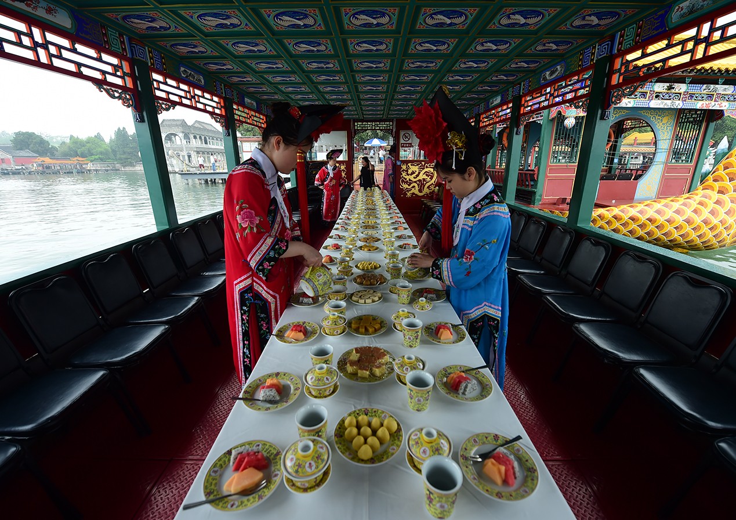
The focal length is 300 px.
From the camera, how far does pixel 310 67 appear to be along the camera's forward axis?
15.9ft

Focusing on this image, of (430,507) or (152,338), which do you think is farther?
(152,338)

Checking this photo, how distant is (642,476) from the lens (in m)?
1.83

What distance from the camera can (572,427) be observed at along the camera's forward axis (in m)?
2.18

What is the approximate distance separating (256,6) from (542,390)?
4369 mm

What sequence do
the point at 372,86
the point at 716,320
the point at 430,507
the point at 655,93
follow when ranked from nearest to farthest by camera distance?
1. the point at 430,507
2. the point at 716,320
3. the point at 372,86
4. the point at 655,93

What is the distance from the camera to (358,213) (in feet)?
16.5

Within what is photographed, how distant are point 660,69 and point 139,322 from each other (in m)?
5.43

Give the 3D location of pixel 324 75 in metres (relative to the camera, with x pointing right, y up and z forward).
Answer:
(-0.77, 3.26, 5.36)

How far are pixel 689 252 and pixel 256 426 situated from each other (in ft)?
26.6

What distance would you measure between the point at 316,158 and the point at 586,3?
14231mm

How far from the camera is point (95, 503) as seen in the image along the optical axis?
170 centimetres

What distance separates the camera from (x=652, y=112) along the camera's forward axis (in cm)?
884

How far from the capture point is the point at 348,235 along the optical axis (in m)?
3.71

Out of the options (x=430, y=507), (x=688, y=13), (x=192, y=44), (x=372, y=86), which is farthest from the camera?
(x=372, y=86)

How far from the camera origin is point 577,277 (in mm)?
3268

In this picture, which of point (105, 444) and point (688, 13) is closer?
point (105, 444)

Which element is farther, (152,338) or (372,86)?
(372,86)

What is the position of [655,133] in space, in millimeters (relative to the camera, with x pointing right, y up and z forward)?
(8668, 3801, 9109)

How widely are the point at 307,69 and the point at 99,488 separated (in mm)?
5567

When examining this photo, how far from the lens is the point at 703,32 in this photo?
8.38 ft

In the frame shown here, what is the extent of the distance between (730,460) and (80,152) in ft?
23.7

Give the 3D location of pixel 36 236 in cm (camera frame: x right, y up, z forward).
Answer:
(-414, 29, 377)
